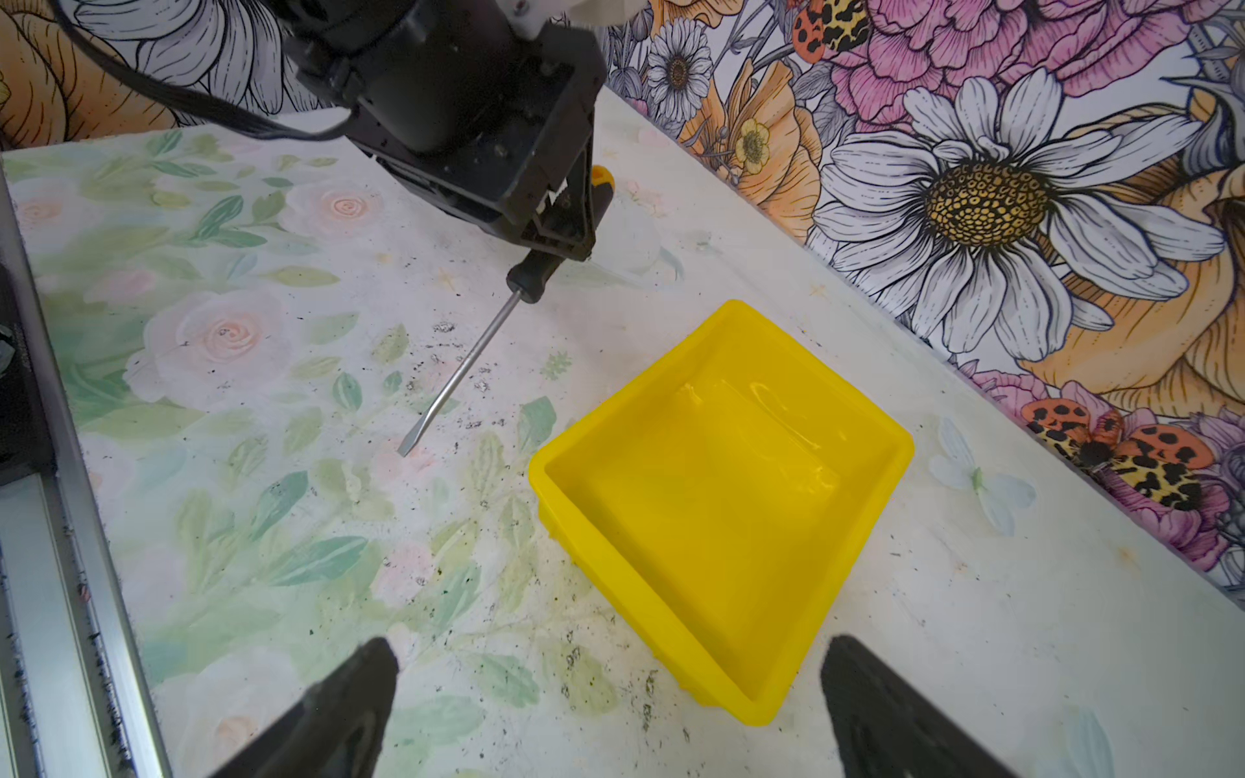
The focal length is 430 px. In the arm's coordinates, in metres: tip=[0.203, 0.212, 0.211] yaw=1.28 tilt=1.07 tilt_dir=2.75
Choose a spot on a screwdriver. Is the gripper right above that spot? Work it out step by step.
Screwdriver: pixel (529, 273)
Spot straight below the gripper: (543, 699)
Gap right in the picture ≈ -0.032 m
Gap up in the picture ≈ 0.176 m
Picture right, in the arm's axes = (cos(yaw), sin(yaw)) = (cos(1.28), sin(1.28)) = (0.287, 0.958)
Picture up, in the arm's axes = (-sin(yaw), cos(yaw)) = (-0.958, 0.287)
Move = gap right * picture right + gap up * picture up = -0.032 * (0.287, 0.958) + 0.176 * (-0.958, 0.287) = (-0.178, 0.020) m
Goal = tip + move = (0.203, 0.212) + (-0.178, 0.020) = (0.025, 0.232) m
Length of the move = sqrt((-0.178)^2 + 0.020^2) = 0.179 m
Lined up (within 0.02 m)? 0.179 >= 0.02, so no
